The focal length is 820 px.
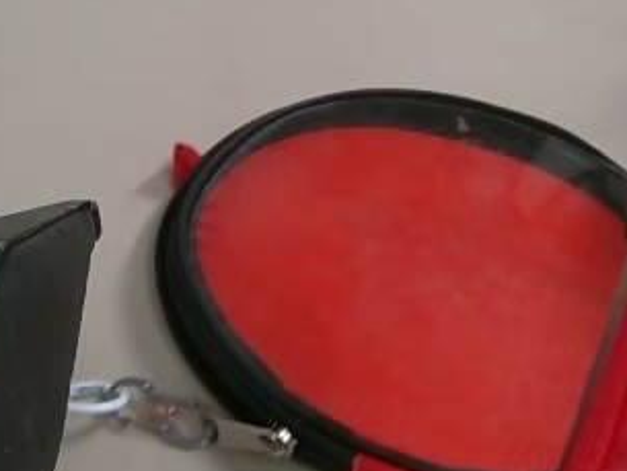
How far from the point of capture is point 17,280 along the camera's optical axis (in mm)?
75

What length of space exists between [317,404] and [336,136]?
11.7 cm

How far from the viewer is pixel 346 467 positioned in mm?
216

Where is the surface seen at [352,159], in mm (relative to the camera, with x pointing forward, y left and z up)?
(301, -14, 29)

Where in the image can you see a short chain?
(159, 414)

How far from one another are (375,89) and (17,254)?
0.291 meters

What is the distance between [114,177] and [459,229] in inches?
4.89

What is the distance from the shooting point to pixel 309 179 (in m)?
0.291

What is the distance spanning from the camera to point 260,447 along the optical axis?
22.1 cm

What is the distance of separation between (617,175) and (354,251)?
0.113 meters

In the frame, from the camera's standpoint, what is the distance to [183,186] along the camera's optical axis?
10.91 inches

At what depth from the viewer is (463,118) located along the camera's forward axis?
32.2cm

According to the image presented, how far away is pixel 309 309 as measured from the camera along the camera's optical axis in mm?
250

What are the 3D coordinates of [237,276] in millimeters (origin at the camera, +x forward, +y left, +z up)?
(255, 24, -12)

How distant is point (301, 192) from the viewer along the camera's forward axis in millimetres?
285
